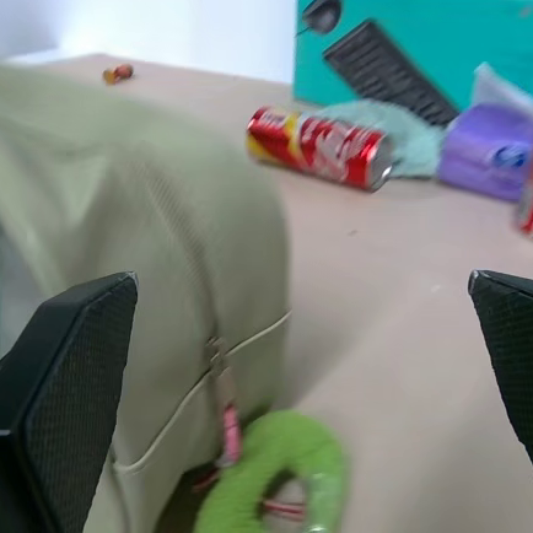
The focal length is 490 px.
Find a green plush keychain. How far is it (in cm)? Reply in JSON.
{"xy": [283, 441], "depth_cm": 21.4}
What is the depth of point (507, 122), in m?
0.429
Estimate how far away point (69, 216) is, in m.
0.128
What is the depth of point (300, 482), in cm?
21.2
